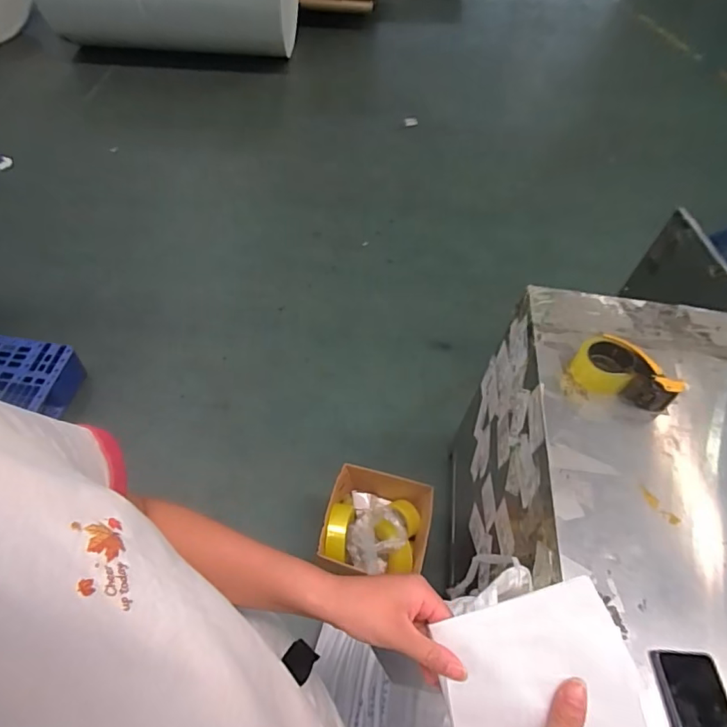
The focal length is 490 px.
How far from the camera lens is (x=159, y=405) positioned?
1899 millimetres

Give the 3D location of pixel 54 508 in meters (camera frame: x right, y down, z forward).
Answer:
(-0.167, 0.079, 0.245)

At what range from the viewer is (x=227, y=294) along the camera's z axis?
7.998ft

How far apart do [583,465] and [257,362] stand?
1515 millimetres

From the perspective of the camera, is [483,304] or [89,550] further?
[483,304]

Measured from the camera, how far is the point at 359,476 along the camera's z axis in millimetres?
1493

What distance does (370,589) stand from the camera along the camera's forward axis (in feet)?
1.34

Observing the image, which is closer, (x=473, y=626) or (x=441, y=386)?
(x=473, y=626)

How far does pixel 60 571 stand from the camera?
226 millimetres

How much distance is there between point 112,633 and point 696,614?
2.799ft

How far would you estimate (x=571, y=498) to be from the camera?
0.87 meters

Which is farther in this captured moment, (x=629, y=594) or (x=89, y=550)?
(x=629, y=594)

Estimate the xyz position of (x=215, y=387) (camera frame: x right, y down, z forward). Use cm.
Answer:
(-63.5, 10.5, 200.8)

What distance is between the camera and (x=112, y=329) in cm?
213.0

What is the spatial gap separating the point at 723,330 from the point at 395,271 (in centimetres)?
156.6

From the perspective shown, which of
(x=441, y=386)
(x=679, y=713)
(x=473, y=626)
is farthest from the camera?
(x=441, y=386)

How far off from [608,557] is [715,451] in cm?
32.6

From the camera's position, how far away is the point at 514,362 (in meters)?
1.22

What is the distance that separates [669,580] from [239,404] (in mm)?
1526

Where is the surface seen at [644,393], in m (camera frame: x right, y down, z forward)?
(0.535, 0.059, 1.003)

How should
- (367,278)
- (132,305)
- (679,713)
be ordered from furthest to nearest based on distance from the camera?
1. (367,278)
2. (132,305)
3. (679,713)

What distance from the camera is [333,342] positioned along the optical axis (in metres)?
2.29

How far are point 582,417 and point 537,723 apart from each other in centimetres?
71.7
